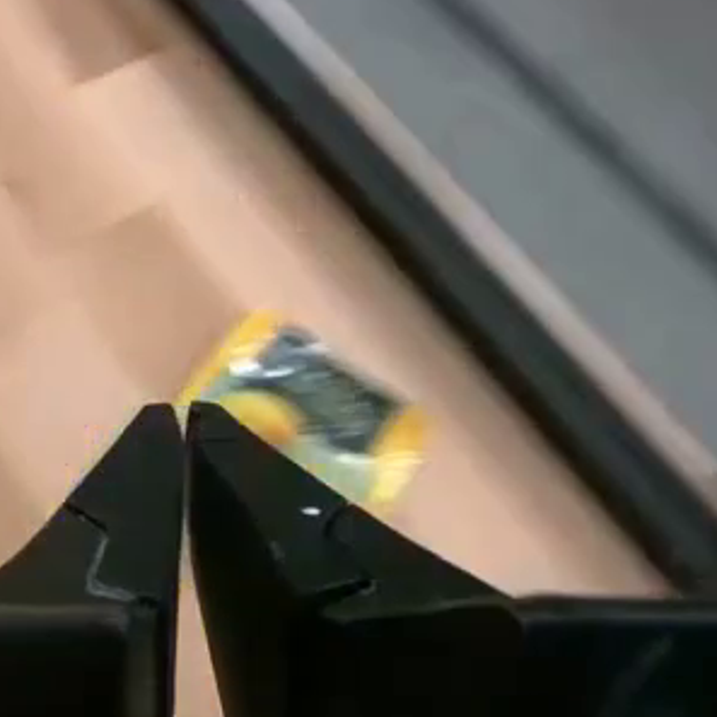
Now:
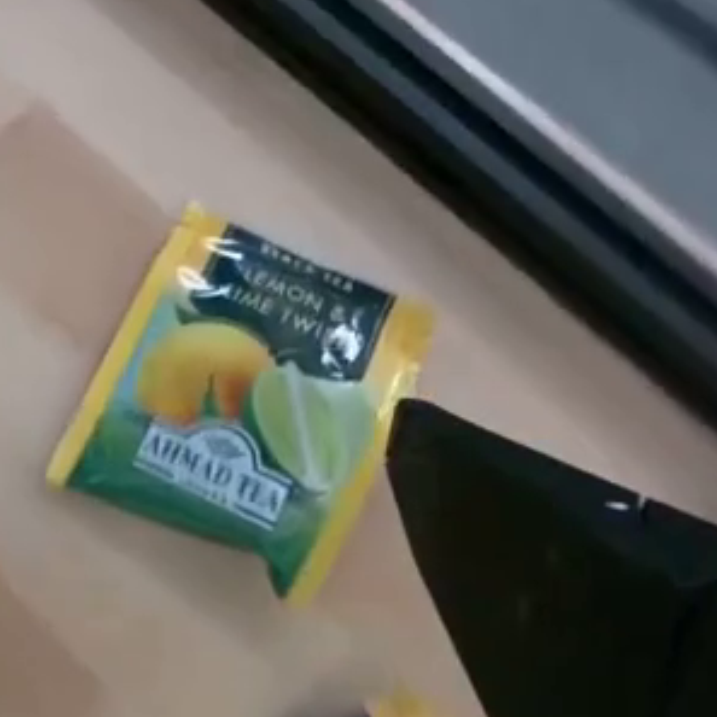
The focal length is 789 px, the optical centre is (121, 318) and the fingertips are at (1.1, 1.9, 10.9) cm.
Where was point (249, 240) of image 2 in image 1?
[297, 343]
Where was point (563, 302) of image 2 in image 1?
[519, 426]
